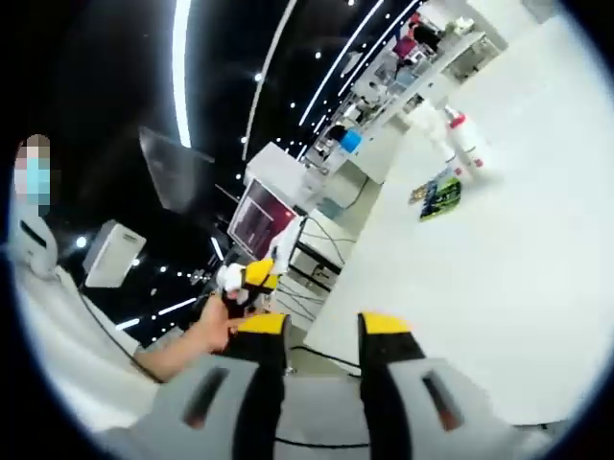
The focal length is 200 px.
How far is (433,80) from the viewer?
150.4 cm

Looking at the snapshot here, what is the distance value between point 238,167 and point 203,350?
491.8 cm

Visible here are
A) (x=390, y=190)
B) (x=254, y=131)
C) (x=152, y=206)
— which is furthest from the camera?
(x=254, y=131)

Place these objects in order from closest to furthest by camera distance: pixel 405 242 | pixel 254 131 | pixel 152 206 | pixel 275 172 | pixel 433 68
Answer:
pixel 405 242 → pixel 433 68 → pixel 152 206 → pixel 254 131 → pixel 275 172

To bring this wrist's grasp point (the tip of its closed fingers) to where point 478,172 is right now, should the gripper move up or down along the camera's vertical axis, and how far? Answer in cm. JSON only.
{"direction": "up", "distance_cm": 14.7}

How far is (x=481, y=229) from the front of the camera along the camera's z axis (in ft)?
0.804

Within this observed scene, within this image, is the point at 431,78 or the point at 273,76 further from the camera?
the point at 273,76

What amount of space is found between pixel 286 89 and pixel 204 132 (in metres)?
2.057

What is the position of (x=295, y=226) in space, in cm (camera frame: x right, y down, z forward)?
(-9.1, 0.8, 68.9)

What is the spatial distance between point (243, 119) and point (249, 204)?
343.0 centimetres

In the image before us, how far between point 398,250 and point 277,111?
15.384ft

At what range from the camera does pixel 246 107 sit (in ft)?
10.043

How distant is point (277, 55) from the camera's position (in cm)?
242.3

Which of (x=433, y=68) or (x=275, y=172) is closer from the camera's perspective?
(x=433, y=68)

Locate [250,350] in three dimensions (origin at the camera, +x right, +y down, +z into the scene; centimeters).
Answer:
(-3.0, 5.4, 7.0)

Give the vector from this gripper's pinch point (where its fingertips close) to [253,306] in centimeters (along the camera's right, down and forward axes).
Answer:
(-11.9, 7.5, 16.0)

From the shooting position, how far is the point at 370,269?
47.8cm

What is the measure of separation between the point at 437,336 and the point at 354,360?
166 millimetres

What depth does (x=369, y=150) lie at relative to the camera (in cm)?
276.2

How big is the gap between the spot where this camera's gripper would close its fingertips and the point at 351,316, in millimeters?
323

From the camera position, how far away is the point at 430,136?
312 mm

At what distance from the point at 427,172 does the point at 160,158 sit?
0.893 meters

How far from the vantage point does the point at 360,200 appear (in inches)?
147.88

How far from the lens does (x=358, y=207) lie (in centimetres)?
355.4

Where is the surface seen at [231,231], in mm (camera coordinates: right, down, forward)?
(-421, 33, 876)

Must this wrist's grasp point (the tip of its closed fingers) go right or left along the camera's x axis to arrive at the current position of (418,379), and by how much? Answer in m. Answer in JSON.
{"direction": "right", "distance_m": 0.022}

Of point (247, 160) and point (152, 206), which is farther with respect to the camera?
point (247, 160)
